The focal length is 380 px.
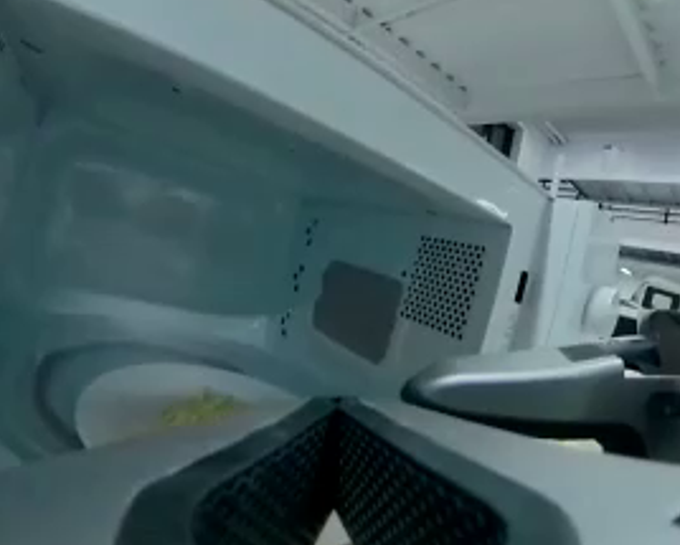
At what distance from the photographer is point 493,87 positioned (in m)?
3.41

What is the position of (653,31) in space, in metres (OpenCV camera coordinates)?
(2.158, -1.561, 1.853)

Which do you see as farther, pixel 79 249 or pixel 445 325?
pixel 79 249

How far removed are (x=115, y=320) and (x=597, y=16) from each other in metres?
3.04

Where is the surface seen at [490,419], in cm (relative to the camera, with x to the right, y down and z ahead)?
(4.6, 4.6, 11.2)

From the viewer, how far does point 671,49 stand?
76.24 inches

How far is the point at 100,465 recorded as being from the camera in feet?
0.23

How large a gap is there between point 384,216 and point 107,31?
25.8 centimetres

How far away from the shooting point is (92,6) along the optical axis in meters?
0.08

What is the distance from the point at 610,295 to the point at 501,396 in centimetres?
20.4

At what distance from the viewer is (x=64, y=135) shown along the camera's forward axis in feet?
0.93

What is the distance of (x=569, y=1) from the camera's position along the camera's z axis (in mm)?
1896

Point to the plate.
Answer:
[158, 399]

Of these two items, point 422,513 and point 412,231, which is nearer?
point 422,513

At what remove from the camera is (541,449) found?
7.6 centimetres

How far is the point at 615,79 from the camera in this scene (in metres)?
2.56

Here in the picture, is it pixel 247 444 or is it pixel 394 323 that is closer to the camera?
pixel 247 444

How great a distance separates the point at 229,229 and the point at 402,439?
35.8 cm
